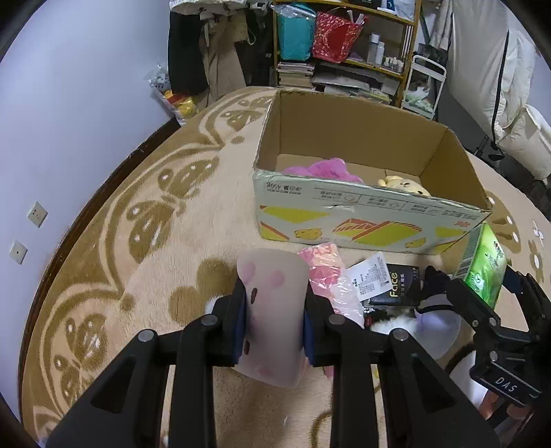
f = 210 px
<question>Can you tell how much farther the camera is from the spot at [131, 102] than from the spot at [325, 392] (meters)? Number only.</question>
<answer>0.623</answer>
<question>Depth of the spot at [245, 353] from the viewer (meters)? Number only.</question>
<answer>0.089</answer>
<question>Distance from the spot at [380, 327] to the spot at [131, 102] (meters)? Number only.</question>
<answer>1.252</answer>
